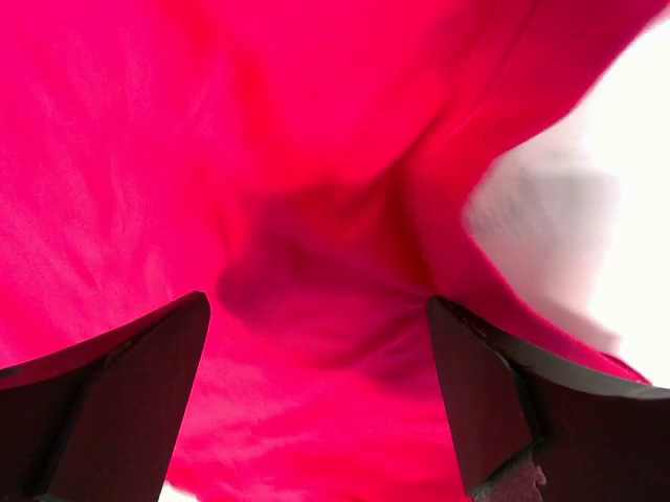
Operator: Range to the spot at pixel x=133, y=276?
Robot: ~16.9 centimeters.
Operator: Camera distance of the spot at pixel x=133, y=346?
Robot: ~9.5 centimeters.
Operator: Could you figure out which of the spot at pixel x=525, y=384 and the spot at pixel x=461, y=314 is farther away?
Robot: The spot at pixel x=461, y=314.
